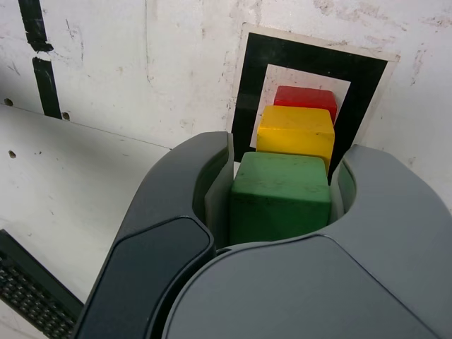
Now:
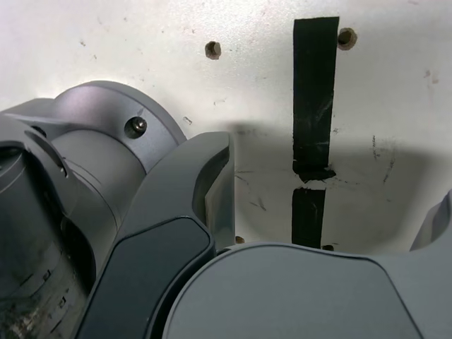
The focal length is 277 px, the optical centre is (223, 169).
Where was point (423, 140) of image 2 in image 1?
[93, 27]
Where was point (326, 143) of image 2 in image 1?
[41, 20]
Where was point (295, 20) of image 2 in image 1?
out of view
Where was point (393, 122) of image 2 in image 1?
[73, 10]
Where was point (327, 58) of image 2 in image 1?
out of view
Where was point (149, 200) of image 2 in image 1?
on the gripper
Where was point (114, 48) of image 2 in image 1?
out of view
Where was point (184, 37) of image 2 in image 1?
out of view
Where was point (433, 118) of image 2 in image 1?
[93, 11]
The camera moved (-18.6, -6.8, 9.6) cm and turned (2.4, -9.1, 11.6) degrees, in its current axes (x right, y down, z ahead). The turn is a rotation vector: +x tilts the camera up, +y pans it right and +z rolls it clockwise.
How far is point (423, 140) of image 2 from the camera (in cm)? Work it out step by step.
Same point in image 1: (93, 27)
Lens distortion: small
Without the rotation = (93, 27) rotated by (-2.4, 9.1, -11.6) degrees = (123, 72)
Disparity in x = 123 − 423 = -300 px
Pixels from centre = 123 − 223 = -100 px
Depth = (focal length × move right − pixels from centre × move ahead) / disparity = (277 × (-18.6) − (-100) × 9.6) / (-300) = (-5152.2 − (-960)) / (-300) = -4192.2 / (-300) = 14.0 cm
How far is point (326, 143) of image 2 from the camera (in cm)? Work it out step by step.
Same point in image 1: (41, 20)
Lens distortion: small
Without the rotation = (41, 20) rotated by (-2.4, 9.1, -11.6) degrees = (79, 78)
Disparity in x = 79 − 326 = -247 px
Pixels from centre = 79 − 223 = -144 px
Depth = (focal length × move right − pixels from centre × move ahead) / disparity = (277 × (-18.6) − (-144) × 9.6) / (-247) = (-5152.2 − (-1382.4)) / (-247) = -3769.8 / (-247) = 15.3 cm
